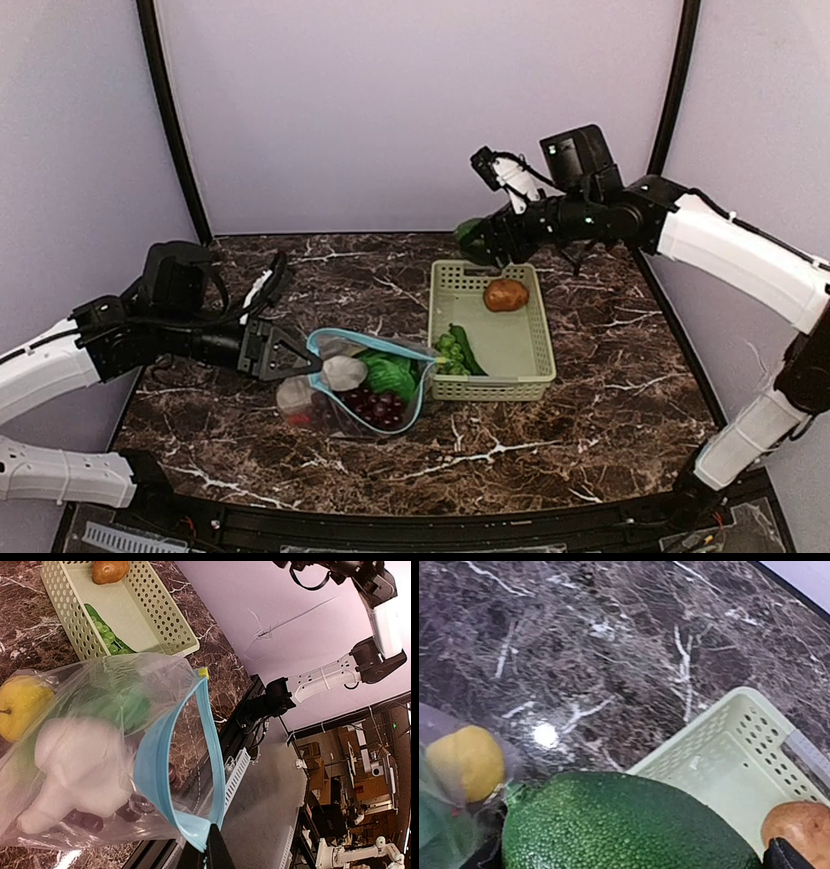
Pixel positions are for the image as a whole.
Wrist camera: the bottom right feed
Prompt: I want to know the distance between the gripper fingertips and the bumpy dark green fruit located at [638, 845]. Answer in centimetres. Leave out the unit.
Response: 2.7

